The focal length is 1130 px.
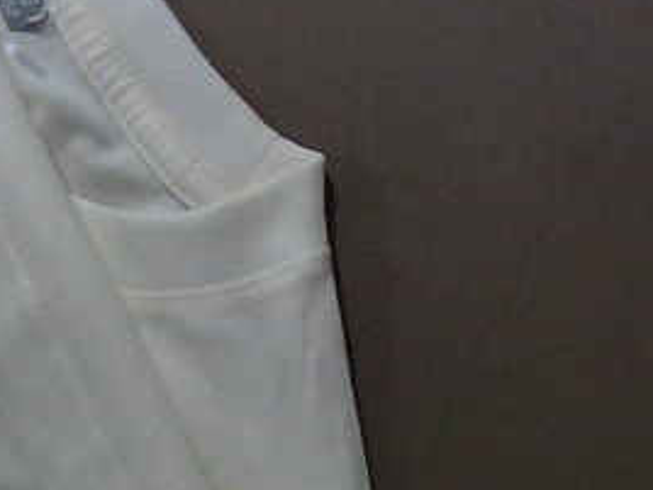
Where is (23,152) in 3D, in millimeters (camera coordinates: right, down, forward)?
(-78, -24, 295)

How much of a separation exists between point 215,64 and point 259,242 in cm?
4.8

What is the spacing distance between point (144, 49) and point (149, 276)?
0.058 m

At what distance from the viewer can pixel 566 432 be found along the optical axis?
249 millimetres

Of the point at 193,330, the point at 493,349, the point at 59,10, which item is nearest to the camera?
the point at 493,349

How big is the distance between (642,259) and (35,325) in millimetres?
150

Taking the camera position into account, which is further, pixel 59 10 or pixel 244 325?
pixel 59 10

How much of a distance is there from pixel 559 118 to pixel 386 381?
0.238ft

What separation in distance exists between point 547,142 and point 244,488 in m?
0.108

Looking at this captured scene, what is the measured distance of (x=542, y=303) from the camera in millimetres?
255

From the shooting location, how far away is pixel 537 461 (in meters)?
0.250

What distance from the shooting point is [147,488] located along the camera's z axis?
0.901ft

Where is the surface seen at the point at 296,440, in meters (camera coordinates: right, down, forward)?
(-0.007, 0.046, 0.265)

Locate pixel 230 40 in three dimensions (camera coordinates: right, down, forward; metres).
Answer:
(-0.024, -0.051, 0.287)

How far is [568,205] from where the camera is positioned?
0.839ft

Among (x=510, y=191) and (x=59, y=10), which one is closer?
(x=510, y=191)

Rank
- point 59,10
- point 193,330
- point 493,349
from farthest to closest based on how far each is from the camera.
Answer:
point 59,10 → point 193,330 → point 493,349

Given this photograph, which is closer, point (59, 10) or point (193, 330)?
point (193, 330)

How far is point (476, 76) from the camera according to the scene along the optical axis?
0.874ft

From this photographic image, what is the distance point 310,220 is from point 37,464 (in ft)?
0.308

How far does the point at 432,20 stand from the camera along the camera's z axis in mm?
272

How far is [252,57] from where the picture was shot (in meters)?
0.285

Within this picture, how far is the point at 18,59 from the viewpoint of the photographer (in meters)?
0.303
